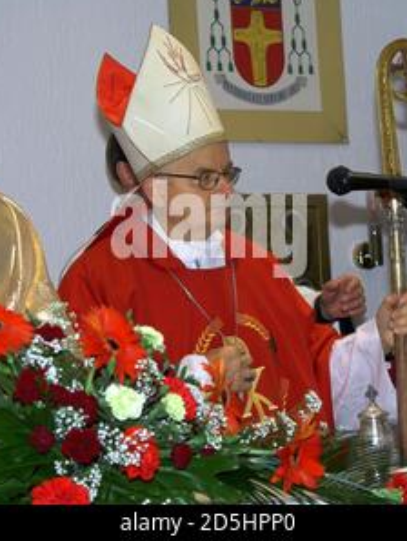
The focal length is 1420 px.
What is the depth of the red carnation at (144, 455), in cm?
221.1
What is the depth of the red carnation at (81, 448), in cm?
217.4
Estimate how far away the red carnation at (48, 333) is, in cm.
237.5
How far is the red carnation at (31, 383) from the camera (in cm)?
222.7
